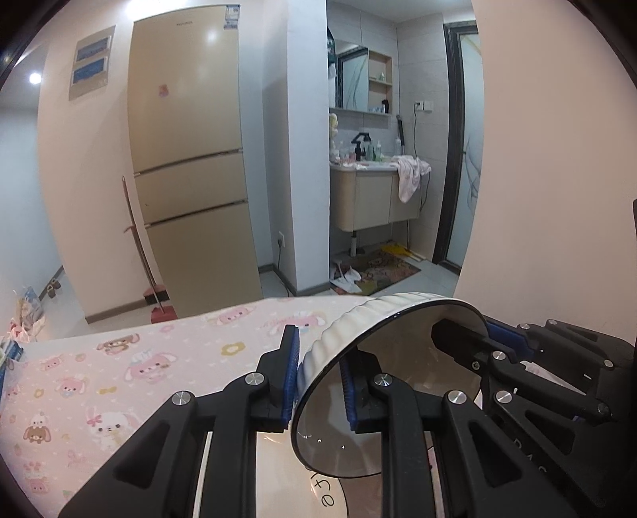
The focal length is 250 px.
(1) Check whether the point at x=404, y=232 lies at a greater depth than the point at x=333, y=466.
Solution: Yes.
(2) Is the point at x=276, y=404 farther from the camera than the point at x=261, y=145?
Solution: No.
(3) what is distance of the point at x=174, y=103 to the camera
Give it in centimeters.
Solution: About 71.8 cm.
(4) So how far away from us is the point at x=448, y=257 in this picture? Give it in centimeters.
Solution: About 185.5 cm.
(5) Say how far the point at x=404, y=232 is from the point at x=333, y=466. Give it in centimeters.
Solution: About 228.0 cm.
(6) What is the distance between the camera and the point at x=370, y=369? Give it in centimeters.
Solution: About 8.5 cm.
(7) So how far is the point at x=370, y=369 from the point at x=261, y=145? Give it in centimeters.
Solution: About 167.6 cm.
